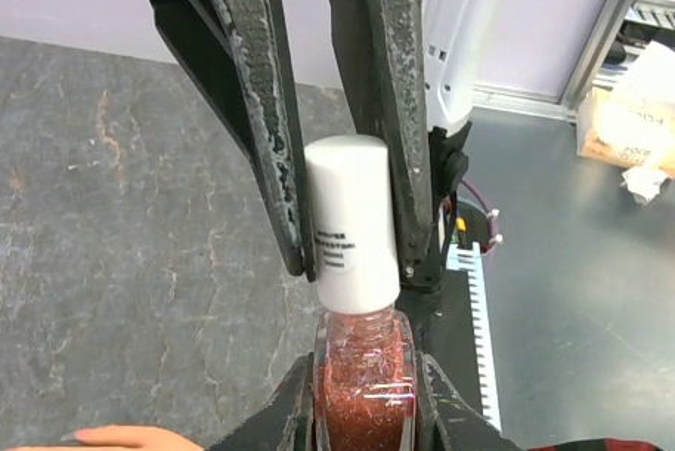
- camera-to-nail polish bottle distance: 11 centimeters.
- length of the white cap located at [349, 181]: 3 centimeters.
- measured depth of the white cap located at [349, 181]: 10 centimeters.
